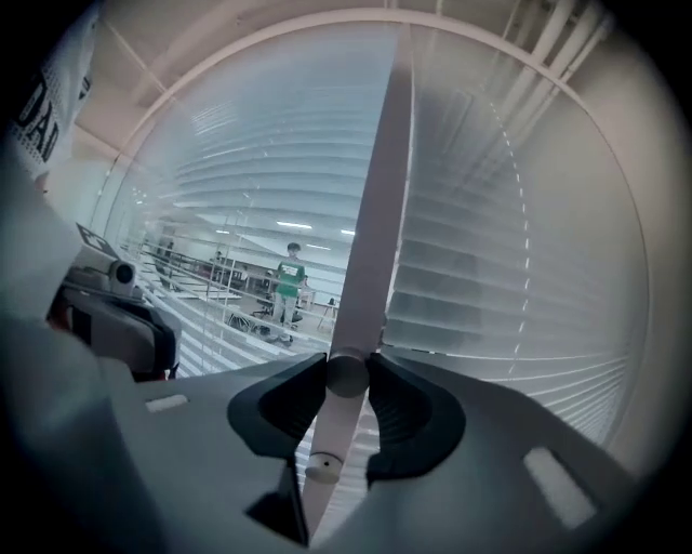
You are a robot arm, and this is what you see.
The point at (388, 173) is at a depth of 12.1 centimeters.
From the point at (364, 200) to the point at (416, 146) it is 11.4 centimeters.
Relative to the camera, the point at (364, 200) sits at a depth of 12.1 centimeters.
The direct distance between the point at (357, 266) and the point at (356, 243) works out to 1.7 centimeters.
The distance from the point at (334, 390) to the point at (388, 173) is 17.2 centimeters.
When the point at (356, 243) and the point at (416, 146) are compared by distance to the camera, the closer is the point at (356, 243).
